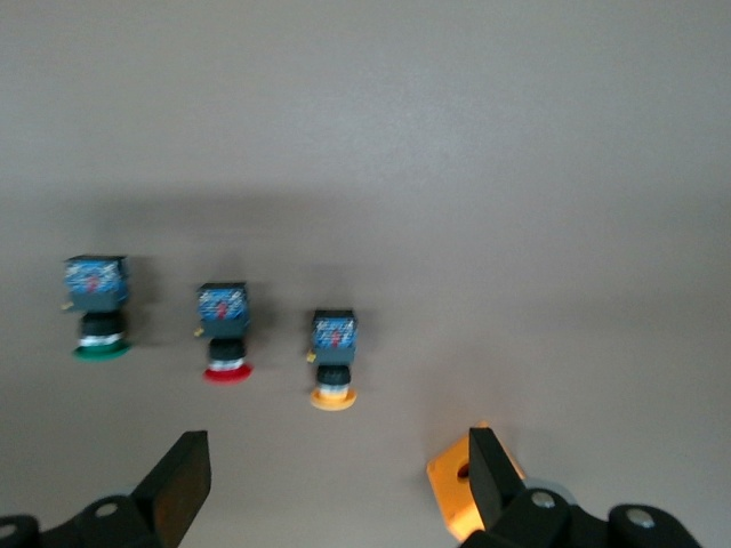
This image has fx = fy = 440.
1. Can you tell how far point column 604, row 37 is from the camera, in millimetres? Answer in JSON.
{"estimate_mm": 339}
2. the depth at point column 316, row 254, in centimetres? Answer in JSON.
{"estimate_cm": 36.4}
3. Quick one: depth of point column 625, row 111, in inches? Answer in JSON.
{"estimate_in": 14.0}
